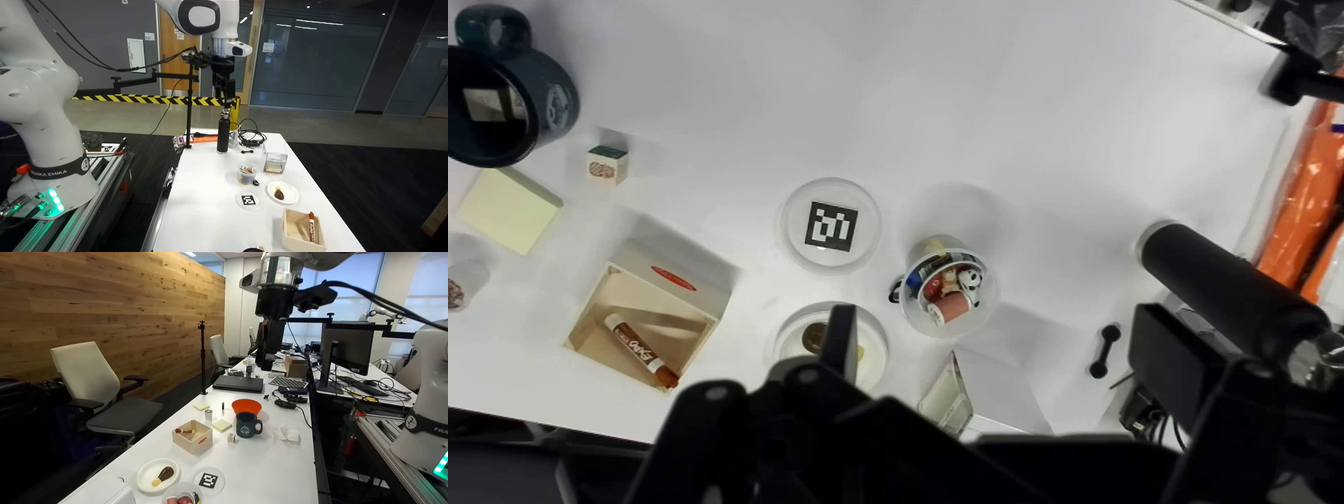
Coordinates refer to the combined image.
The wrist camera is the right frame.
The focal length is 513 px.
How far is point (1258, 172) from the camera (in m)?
0.633
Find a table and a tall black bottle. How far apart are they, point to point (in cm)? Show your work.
Table: pixel (882, 92), depth ≈ 55.5 cm
Tall black bottle: pixel (1225, 294), depth ≈ 51.0 cm
Difference in the image plane ≈ 40.4 cm
Depth difference = 55.5 - 51.0 = 4.5 cm
Total distance = sqrt(difference in the image plane^2 + depth difference^2) = sqrt(40.4^2 + 4.5^2) = 40.6 cm
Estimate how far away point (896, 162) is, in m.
0.589
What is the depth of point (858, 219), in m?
0.614
